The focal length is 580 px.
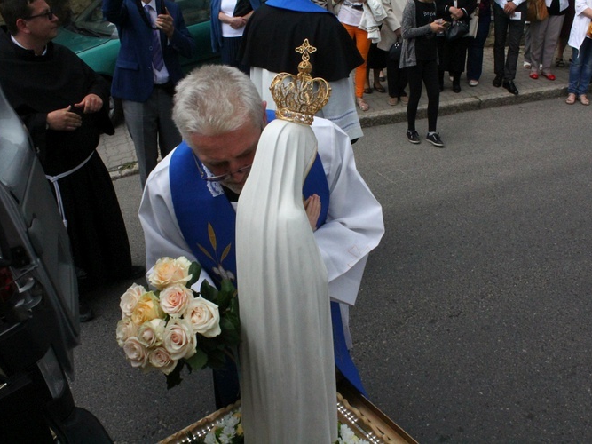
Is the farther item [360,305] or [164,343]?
[360,305]

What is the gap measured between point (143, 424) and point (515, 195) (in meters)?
3.67

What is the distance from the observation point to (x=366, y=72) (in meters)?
7.73

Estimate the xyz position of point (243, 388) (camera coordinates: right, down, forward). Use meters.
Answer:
(-0.12, 0.39, 1.35)

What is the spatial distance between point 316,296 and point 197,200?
807 mm

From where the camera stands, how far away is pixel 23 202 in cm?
264

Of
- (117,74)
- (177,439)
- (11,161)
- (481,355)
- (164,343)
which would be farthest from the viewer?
(117,74)

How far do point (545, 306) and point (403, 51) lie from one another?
318cm

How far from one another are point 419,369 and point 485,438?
1.80 ft

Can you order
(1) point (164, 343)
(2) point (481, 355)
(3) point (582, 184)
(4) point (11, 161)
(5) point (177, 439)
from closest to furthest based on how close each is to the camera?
(1) point (164, 343), (5) point (177, 439), (4) point (11, 161), (2) point (481, 355), (3) point (582, 184)

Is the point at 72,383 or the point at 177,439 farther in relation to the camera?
the point at 72,383

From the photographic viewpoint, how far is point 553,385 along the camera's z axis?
308cm

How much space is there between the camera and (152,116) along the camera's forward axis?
4273 millimetres

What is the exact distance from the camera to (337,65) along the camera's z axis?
11.4 feet

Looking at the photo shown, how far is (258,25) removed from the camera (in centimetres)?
358

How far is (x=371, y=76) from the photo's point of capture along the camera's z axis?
873cm

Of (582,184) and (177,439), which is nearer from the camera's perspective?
(177,439)

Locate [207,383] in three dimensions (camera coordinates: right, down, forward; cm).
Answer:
(-50, 90, 326)

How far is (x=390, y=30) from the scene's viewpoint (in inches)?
288

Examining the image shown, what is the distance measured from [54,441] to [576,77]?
7937mm

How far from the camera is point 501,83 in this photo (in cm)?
829

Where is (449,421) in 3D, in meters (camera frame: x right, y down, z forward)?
(0.78, 1.01, 2.93)

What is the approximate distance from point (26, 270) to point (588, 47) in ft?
24.9
